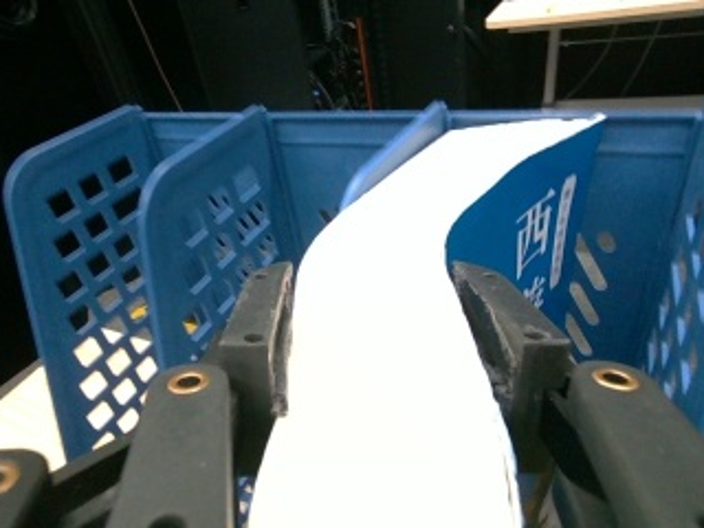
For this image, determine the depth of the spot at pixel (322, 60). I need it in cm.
I'd say 179.8 centimetres.

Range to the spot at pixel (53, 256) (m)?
It's 0.216 metres away.

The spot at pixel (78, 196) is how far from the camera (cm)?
Looks like 22.5 centimetres.

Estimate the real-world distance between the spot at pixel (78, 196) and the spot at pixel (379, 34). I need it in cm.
roughly 180.6 centimetres

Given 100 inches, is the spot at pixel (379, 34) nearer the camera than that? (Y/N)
Y

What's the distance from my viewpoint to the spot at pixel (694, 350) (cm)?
Around 12.0 centimetres.

